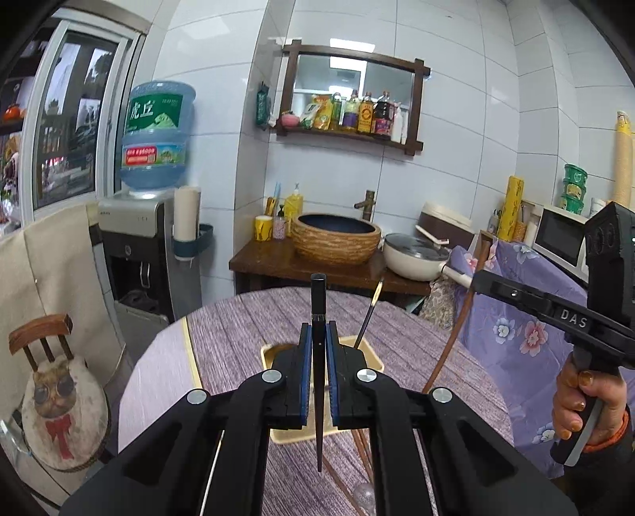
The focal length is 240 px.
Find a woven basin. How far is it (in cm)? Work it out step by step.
Location: (322, 237)
Edges: (291, 232), (376, 246)
Apparent size = √((376 - 291)² + (246 - 232)²) = 86 px
True size ≈ 33.6 cm
Distance from the camera = focal length · true size / apparent size = 240 · 33.6 / 86 = 93.8 cm
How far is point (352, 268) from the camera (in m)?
0.945
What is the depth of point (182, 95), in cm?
55.4
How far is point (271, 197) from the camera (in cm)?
117.6
